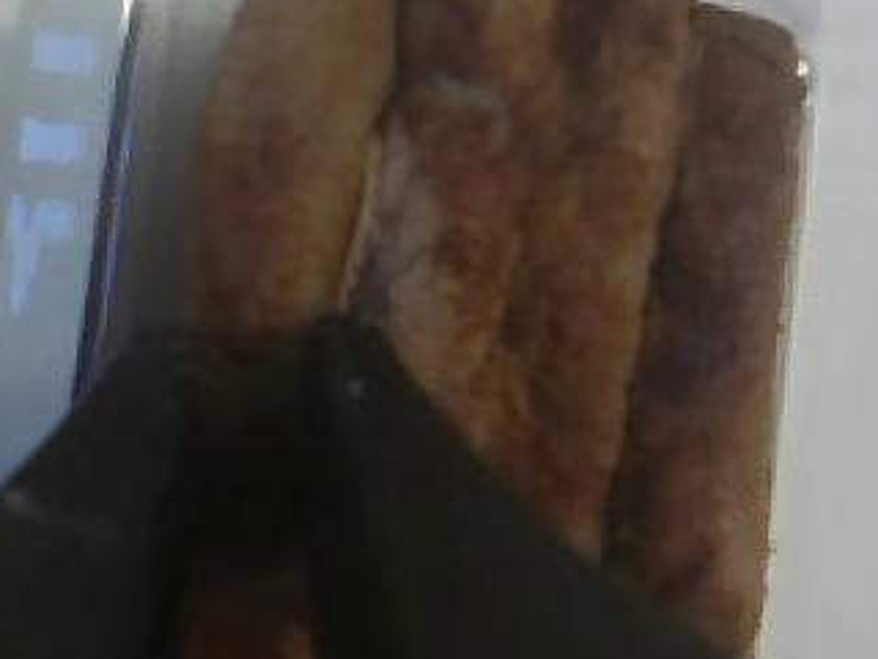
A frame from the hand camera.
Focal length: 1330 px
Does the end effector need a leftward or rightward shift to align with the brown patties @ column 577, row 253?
right

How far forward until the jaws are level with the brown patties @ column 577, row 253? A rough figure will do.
0.02 m

